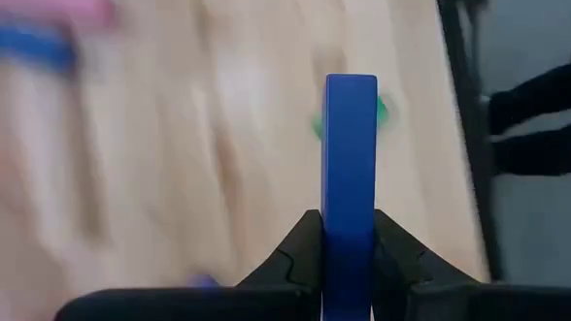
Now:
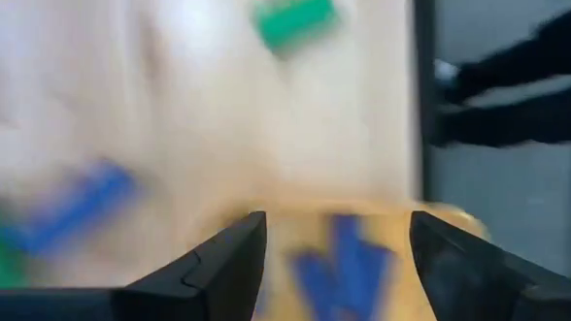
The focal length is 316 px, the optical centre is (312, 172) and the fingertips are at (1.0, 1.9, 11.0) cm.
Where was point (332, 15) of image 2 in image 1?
[386, 112]
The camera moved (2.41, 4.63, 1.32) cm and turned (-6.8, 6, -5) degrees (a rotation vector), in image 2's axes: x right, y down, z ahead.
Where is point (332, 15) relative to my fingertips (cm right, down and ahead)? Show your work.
Same point in image 1: (386, 112)
Lens distortion: small
Corrected for the turn = (386, 112) rotated by (6.8, -6, 5) degrees = (360, 79)
Shift in y = 79 - 15 = 64 px
Pixels from centre = 79 - 172 = -93 px
Depth = (focal length × move down - pixels from centre × move ahead) / shift = (316 × 4.63 - (-93) × 1.32) / 64 = (1463.08 - (-122.76)) / 64 = 1585.84 / 64 = 24.8 cm
Right of the camera = (x - centre x) × depth / focal length = (332 - 312) × 24.8 / 316 = 1.6 cm
Down from the camera = (y - centre y) × depth / focal length = (15 - 172) × 24.8 / 316 = -12.3 cm
Offset = (right, down, depth) - fingertips = (1.6, -12.3, 24.8) - (1.0, 1.9, 11.0) = (0.6, -14.2, 13.8) cm
If I closed now, would that point be between the fingertips? no
